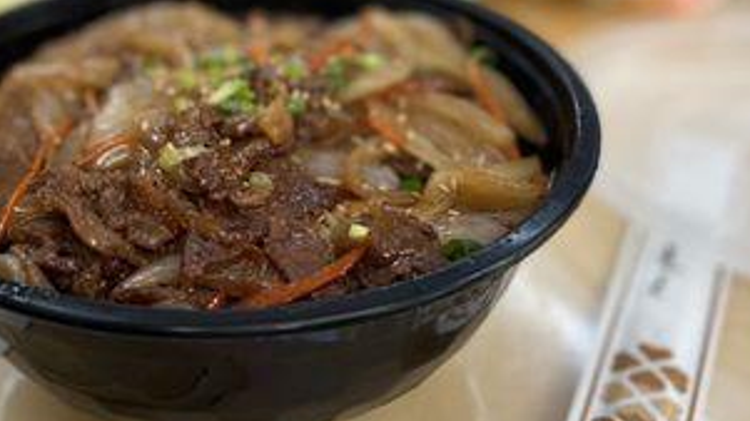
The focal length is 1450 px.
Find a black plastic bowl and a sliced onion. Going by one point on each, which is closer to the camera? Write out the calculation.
Black plastic bowl: at (230, 342), depth ≈ 34.6 cm
Sliced onion: at (487, 190), depth ≈ 40.0 cm
Depths: 34.6 < 40.0
Closer: black plastic bowl
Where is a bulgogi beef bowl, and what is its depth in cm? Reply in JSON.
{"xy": [230, 185], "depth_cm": 39.0}
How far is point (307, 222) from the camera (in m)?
0.385
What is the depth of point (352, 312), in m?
0.344
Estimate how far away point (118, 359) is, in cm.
35.8
